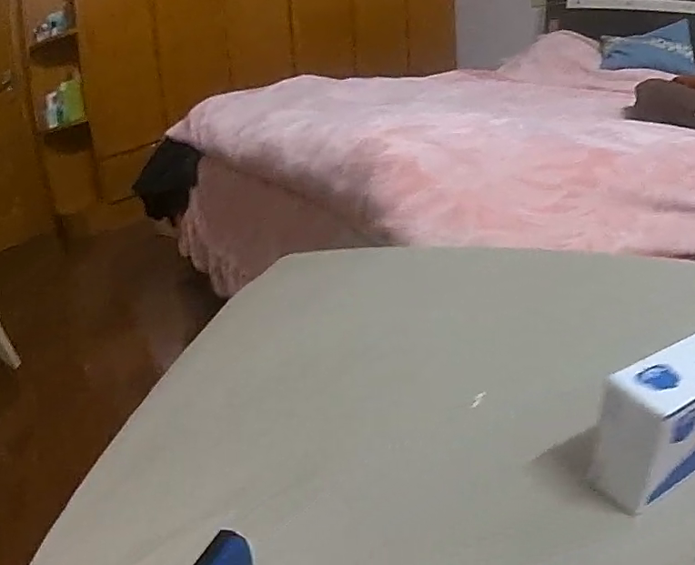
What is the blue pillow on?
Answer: The blue pillow is on the bed.
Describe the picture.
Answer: A bedroom with a pale table in front, holding a white and blue box, and behind it a bed with a pink cover beside wooden wardrobes.
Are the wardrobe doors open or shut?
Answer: Shut.
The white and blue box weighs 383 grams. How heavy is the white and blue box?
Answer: The white and blue box weighs 383 grams.
Estimate the distance from the camera to the bed near x=528, y=162.
Answer: Its depth is about 0.645m.
How far away from the viewer does the table near x=383, y=389 sit?
Answer: I'd estimate 0.297m.
